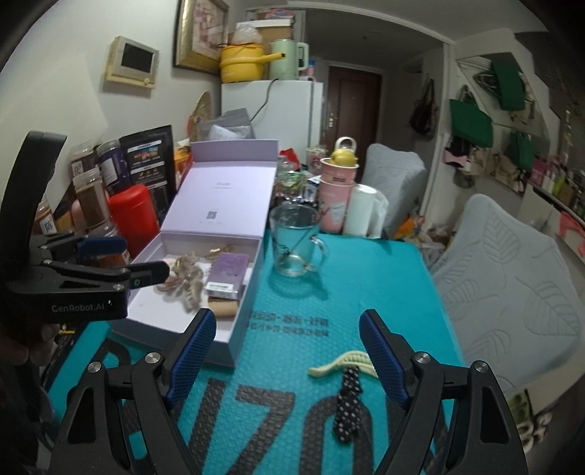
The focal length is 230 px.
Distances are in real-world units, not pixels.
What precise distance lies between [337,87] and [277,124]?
2.94 meters

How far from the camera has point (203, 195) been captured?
45.5 centimetres

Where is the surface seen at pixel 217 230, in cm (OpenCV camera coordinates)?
(-13.2, -3.6, 40.9)

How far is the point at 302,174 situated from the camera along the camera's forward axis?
671mm

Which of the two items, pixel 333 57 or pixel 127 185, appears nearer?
pixel 127 185

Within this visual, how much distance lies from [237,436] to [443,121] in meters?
2.12

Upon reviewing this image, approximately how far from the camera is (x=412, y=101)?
1.90 m

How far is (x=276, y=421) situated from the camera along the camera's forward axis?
0.20 m

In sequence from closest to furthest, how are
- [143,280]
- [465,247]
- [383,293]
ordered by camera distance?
[143,280]
[383,293]
[465,247]

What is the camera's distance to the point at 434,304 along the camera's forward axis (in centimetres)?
33.8

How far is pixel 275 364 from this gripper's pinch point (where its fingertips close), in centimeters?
17.3

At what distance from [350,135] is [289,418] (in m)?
3.95

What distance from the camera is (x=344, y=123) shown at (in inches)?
128.54

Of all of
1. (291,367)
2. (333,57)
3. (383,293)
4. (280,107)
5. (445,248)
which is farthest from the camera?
(333,57)

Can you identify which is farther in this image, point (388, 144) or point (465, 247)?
point (388, 144)

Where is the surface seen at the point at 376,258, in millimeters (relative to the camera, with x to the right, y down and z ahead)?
(187, 18, 449)

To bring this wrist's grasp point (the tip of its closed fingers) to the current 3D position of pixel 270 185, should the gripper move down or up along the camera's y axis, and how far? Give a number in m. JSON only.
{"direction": "up", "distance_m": 0.172}

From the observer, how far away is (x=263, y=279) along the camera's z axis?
397 millimetres

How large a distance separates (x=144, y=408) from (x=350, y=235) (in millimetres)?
531

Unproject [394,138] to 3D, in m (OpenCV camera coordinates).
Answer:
(1.470, -1.534, 2.586)

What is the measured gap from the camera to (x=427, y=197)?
1694 mm

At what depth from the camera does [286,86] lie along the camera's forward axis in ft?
2.84

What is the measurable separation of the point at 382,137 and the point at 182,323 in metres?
3.75

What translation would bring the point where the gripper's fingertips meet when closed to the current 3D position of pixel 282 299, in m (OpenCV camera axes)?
(-0.010, 0.044, 0.231)

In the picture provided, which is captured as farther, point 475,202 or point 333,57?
point 333,57

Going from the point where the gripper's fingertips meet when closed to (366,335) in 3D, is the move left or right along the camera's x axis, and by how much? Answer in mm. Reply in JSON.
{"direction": "right", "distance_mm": 40}

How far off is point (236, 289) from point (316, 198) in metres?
0.49
